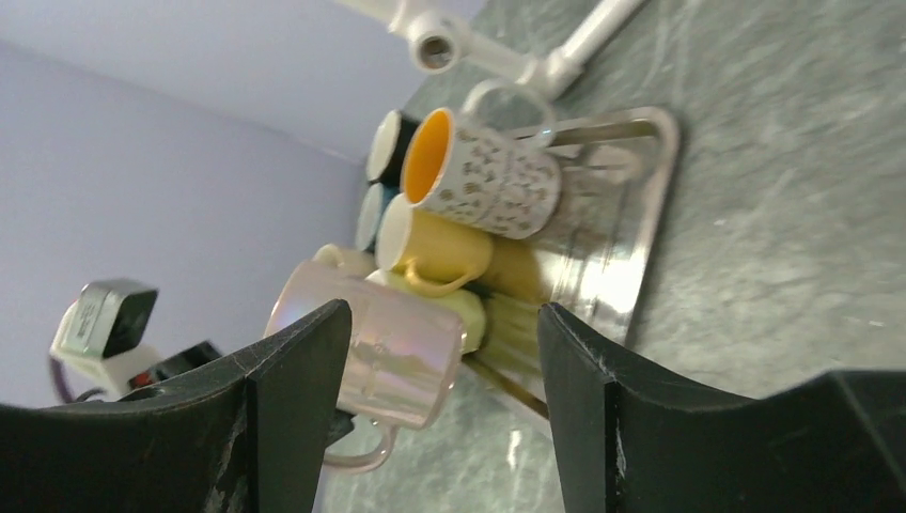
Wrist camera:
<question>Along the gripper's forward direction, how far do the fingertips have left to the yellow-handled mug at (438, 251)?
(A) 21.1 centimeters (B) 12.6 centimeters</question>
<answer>A</answer>
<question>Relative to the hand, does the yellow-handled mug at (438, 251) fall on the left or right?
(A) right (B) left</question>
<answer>B</answer>
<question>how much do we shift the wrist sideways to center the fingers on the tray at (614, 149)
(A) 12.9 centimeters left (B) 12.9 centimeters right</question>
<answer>B</answer>
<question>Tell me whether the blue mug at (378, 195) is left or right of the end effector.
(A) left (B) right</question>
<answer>A</answer>
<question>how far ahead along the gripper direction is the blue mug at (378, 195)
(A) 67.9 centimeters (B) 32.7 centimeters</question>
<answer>B</answer>
